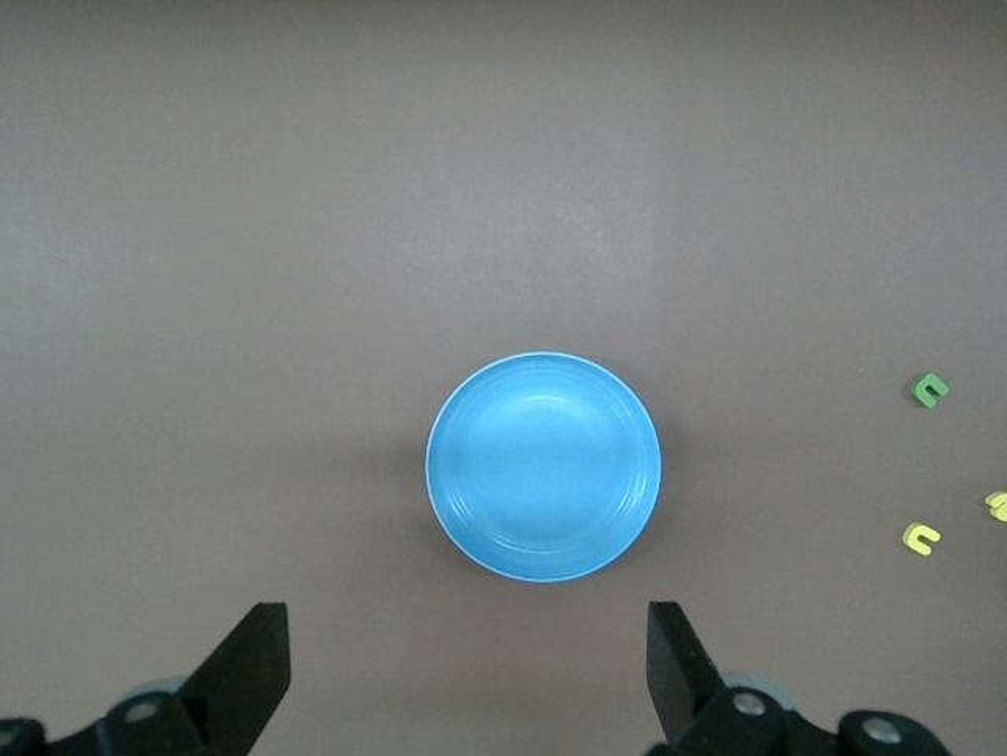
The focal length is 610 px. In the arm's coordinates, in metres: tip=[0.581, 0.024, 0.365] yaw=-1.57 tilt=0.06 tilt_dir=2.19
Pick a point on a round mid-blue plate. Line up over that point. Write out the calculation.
Round mid-blue plate: at (543, 449)
Spot straight below the gripper: (516, 406)
Gap right in the picture ≈ 0.023 m
Gap up in the picture ≈ -0.038 m
Picture right, in the arm's axes = (cos(yaw), sin(yaw)) = (cos(-1.57), sin(-1.57)) = (0.001, -1.000)
Picture up, in the arm's axes = (-sin(yaw), cos(yaw)) = (1.000, 0.001)
Move = gap right · picture right + gap up · picture up = 0.023 · (0.001, -1.000) + (-0.038) · (1.000, 0.001) = (-0.038, -0.023) m
Target = tip + move = (0.581, 0.024) + (-0.038, -0.023) = (0.543, 0.001) m
Length of the move = √((-0.038)² + (-0.023)²) = 0.044 m
Already lined up (within 0.02 m)? 0.044 ≥ 0.02, so no
